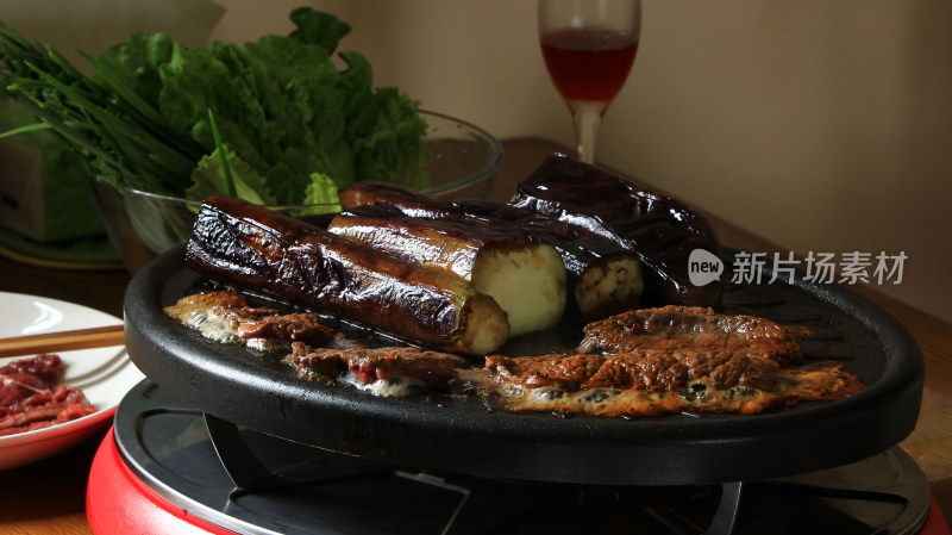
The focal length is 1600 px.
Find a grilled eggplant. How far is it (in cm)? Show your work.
Position in the image: (340, 278)
Endpoints: (193, 228), (507, 335)
Size in pixels = sqrt((507 - 193)^2 + (335 - 228)^2) = 332 px
Physical size ≈ 15.0 cm
Depth = focal length * physical size / size in pixels = 1600 * 15.0 / 332 = 72.3 cm
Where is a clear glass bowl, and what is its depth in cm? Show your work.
Position in the image: (175, 215)
Endpoints: (107, 229), (500, 150)
Size in pixels = sqrt((500 - 107)^2 + (229 - 150)^2) = 401 px
Physical size ≈ 24.9 cm
Depth = focal length * physical size / size in pixels = 1600 * 24.9 / 401 = 99.4 cm
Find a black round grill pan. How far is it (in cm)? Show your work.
Position in the image: (553, 439)
Endpoints: (131, 355), (916, 415)
Size in pixels = sqrt((916 - 131)^2 + (415 - 355)^2) = 787 px
Physical size ≈ 31.7 cm
Depth = focal length * physical size / size in pixels = 1600 * 31.7 / 787 = 64.4 cm
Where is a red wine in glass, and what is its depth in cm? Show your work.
Position in the image: (588, 62)
Endpoints: (543, 56), (631, 68)
Size in pixels = sqrt((631 - 543)^2 + (68 - 56)^2) = 89 px
Physical size ≈ 5.5 cm
Depth = focal length * physical size / size in pixels = 1600 * 5.5 / 89 = 98.9 cm
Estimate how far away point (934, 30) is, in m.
1.194
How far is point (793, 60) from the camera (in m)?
1.310
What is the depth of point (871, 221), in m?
1.304
